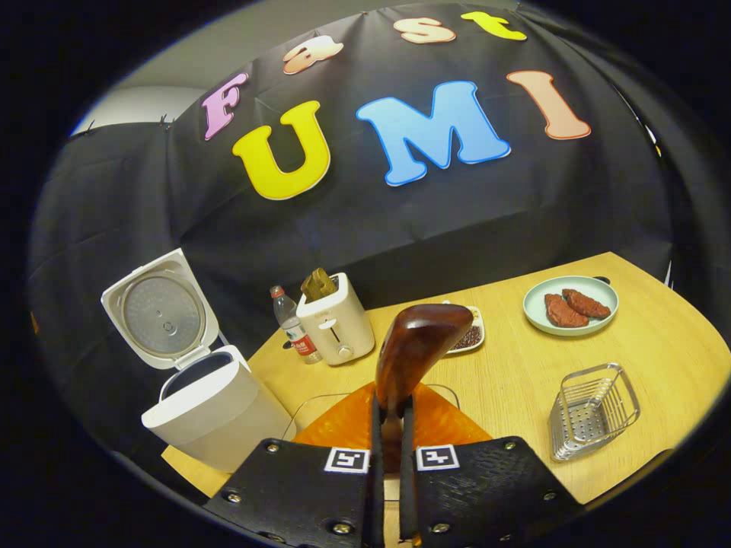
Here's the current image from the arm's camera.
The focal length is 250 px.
the spot at pixel (x=440, y=256) depth value (cm):
61
nearer to lens (the spot at pixel (x=237, y=254) / the spot at pixel (x=499, y=189)):
spot at pixel (x=499, y=189)
the spot at pixel (x=418, y=248) vs the spot at pixel (x=467, y=384) closest:
spot at pixel (x=467, y=384)
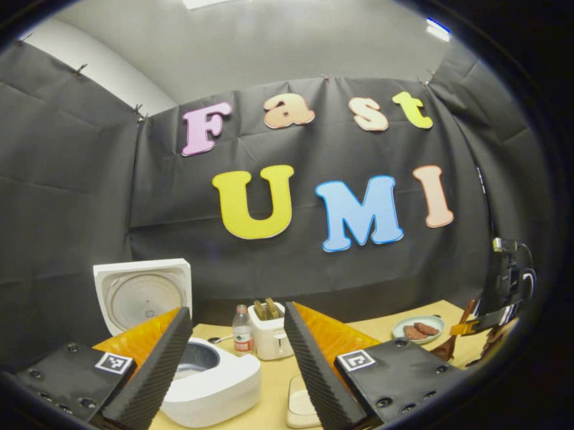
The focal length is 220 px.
the spot at pixel (x=348, y=167) depth value (cm):
88
nearer to lens (the spot at pixel (x=400, y=269) / the spot at pixel (x=199, y=219)):
spot at pixel (x=400, y=269)
the spot at pixel (x=253, y=307) vs the spot at pixel (x=279, y=231) closest:
spot at pixel (x=253, y=307)
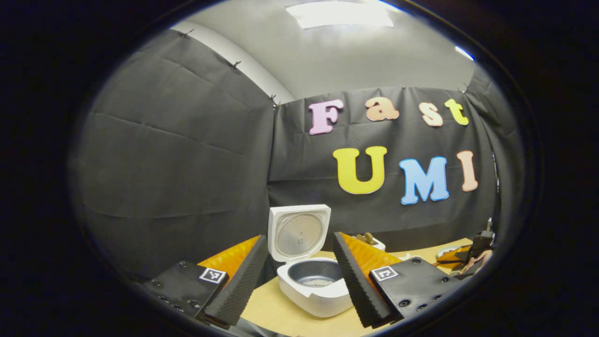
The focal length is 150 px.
the spot at pixel (x=316, y=79) depth value (cm):
243
nearer to lens (the spot at pixel (x=304, y=83) / the spot at pixel (x=316, y=117)):
spot at pixel (x=316, y=117)
the spot at pixel (x=391, y=211) vs the spot at pixel (x=359, y=263) closest:
spot at pixel (x=359, y=263)
